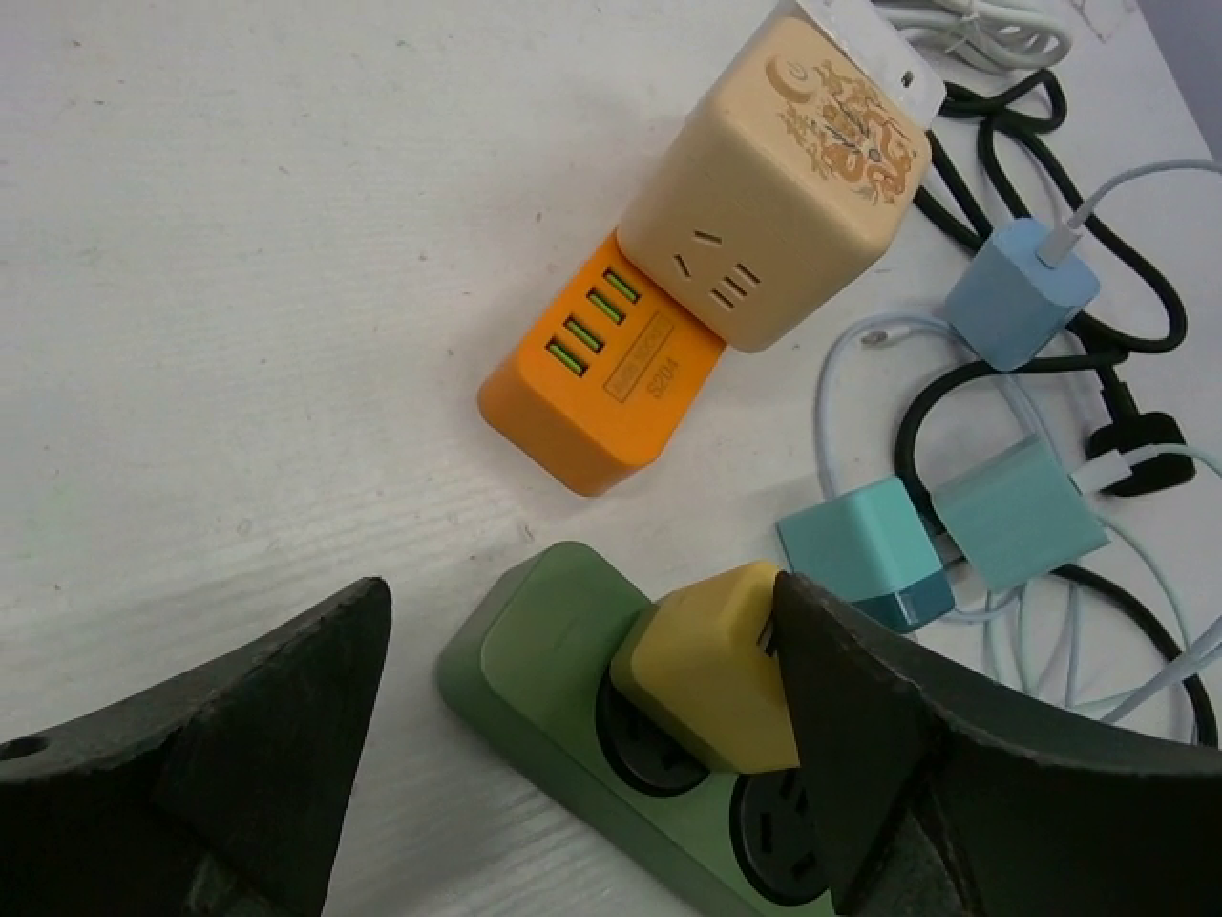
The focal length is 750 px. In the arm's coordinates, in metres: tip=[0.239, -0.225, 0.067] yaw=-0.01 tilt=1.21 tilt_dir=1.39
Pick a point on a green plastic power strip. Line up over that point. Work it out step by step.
Green plastic power strip: pixel (520, 673)
Spot straight below the gripper: (529, 608)
Offset right in the picture ≈ -0.002 m
Offset up in the picture ≈ -0.015 m
Picture right, in the arm's axes = (cos(yaw), sin(yaw)) = (cos(-0.01), sin(-0.01)) = (1.000, -0.010)
Picture up, in the arm's axes = (-sin(yaw), cos(yaw)) = (0.010, 1.000)
Move = offset right × picture right + offset up × picture up = -0.002 × (1.000, -0.010) + (-0.015) × (0.010, 1.000) = (-0.002, -0.015) m
New position = tip + move = (0.239, -0.225) + (-0.002, -0.015) = (0.237, -0.240) m
Distance to move = √((-0.002)² + (-0.015)²) = 0.015 m
Lined up already (within 0.02 m)? 0.015 < 0.02, so yes
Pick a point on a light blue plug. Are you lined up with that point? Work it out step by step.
Light blue plug: pixel (1012, 304)
Spot straight below the gripper: (529, 608)
Offset right in the picture ≈ 0.186 m
Offset up in the picture ≈ 0.125 m
Picture right, in the arm's axes = (cos(yaw), sin(yaw)) = (cos(-0.01), sin(-0.01)) = (1.000, -0.010)
Picture up, in the arm's axes = (-sin(yaw), cos(yaw)) = (0.010, 1.000)
Move = offset right × picture right + offset up × picture up = 0.186 × (1.000, -0.010) + 0.125 × (0.010, 1.000) = (0.187, 0.123) m
New position = tip + move = (0.239, -0.225) + (0.187, 0.123) = (0.426, -0.102) m
Distance to move = √(0.187² + 0.123²) = 0.224 m
Lined up (within 0.02 m)? 0.224 ≥ 0.02, so no
